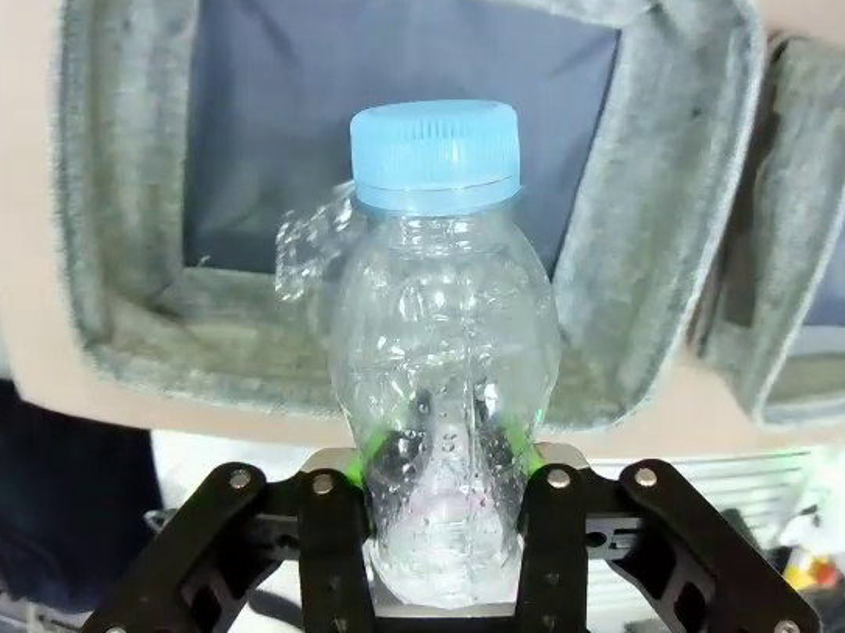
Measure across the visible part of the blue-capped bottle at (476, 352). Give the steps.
Real size: about 4.7 cm
Endpoints: (328, 361), (559, 348)
Apparent size = sqrt((559 - 328)^2 + (361 - 348)^2) = 231 px
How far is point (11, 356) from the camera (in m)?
0.318
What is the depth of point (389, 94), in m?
0.265
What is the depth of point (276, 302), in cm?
29.7
